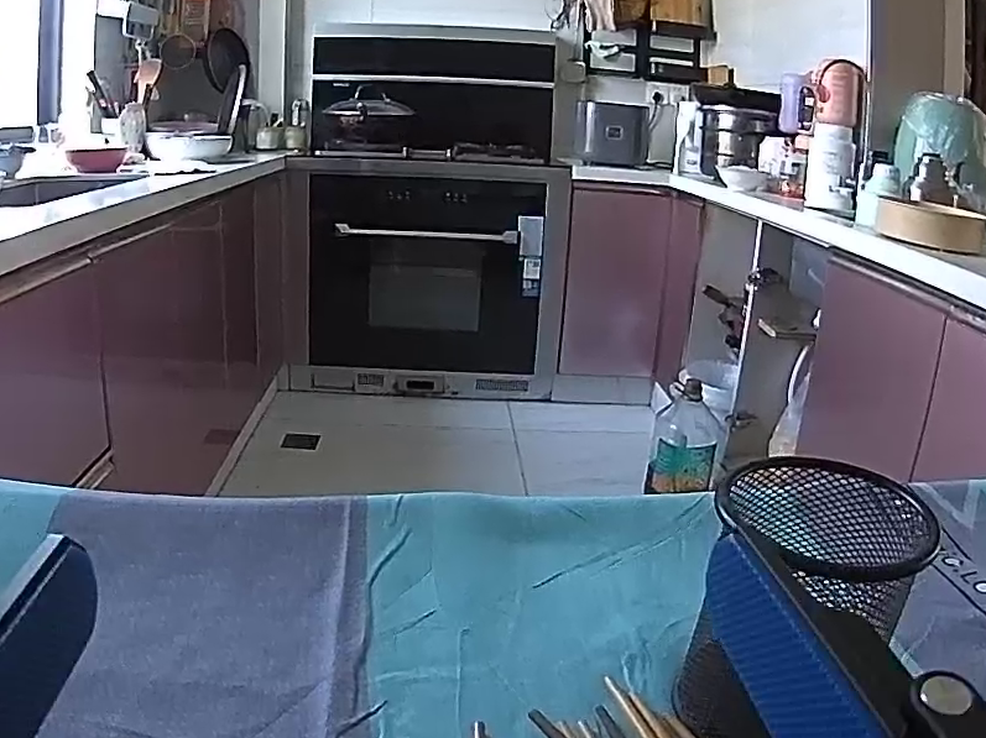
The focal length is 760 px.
In the horizontal range covered by the bottle near (685, 448) and the oven near (438, 275), is the oven near (438, 275) at the left or right end?
Answer:
left
If the bottle near (685, 448) is pushed straight away from the oven near (438, 275), which way does the bottle near (685, 448) slide in the image, left or right?
Answer:
right
